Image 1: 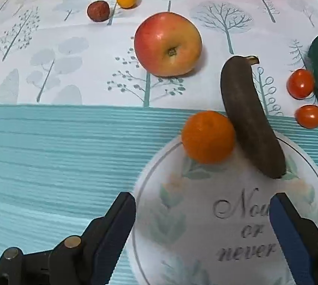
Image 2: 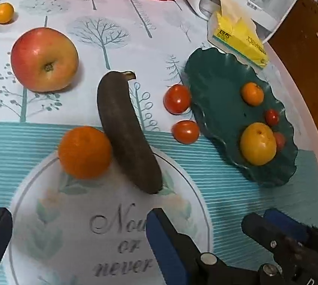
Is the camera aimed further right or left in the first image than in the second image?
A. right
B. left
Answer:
B. left
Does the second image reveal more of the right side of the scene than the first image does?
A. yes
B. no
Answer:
A. yes
